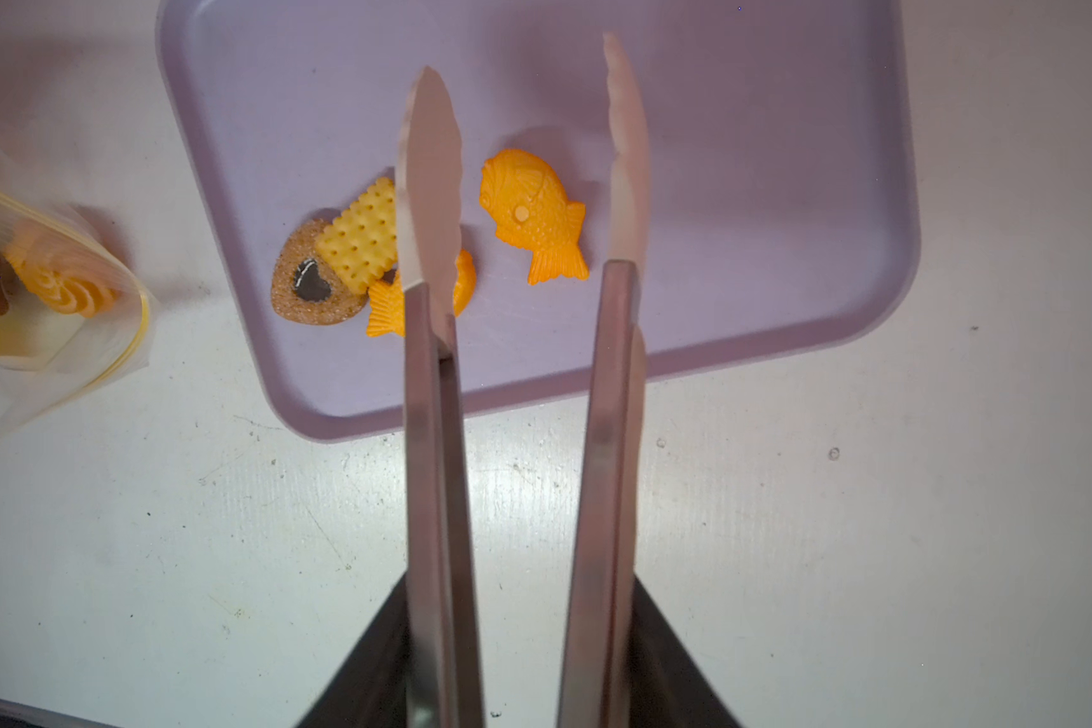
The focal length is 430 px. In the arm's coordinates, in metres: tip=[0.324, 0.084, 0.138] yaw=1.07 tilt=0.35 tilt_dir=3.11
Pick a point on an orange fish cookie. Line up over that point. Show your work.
Orange fish cookie: at (539, 220)
Spot straight below the gripper: (568, 409)
Error right in the picture ≈ -0.014 m
Error up in the picture ≈ 0.088 m
Picture right, in the arm's axes = (cos(yaw), sin(yaw)) = (cos(1.07), sin(1.07)) = (0.480, 0.877)
Picture up, in the arm's axes = (-sin(yaw), cos(yaw)) = (-0.877, 0.480)
Move = error right × picture right + error up × picture up = -0.014 × (0.480, 0.877) + 0.088 × (-0.877, 0.480) = (-0.084, 0.030) m
Goal = tip + move = (0.324, 0.084) + (-0.084, 0.030) = (0.240, 0.114) m
Length of the move = √((-0.084)² + 0.030²) = 0.089 m
Lined up to begin with (within 0.02 m)? 0.089 ≥ 0.02, so no
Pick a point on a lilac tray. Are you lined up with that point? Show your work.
Lilac tray: at (293, 48)
Spot straight below the gripper: (568, 409)
Error right in the picture ≈ -0.139 m
Error up in the picture ≈ 0.169 m
Picture right, in the arm's axes = (cos(yaw), sin(yaw)) = (cos(1.07), sin(1.07)) = (0.480, 0.877)
Picture up, in the arm's axes = (-sin(yaw), cos(yaw)) = (-0.877, 0.480)
Move = error right × picture right + error up × picture up = -0.139 × (0.480, 0.877) + 0.169 × (-0.877, 0.480) = (-0.215, -0.041) m
Goal = tip + move = (0.324, 0.084) + (-0.215, -0.041) = (0.109, 0.043) m
Length of the move = √((-0.215)² + (-0.041)²) = 0.219 m
Lined up (within 0.02 m)? 0.219 ≥ 0.02, so no
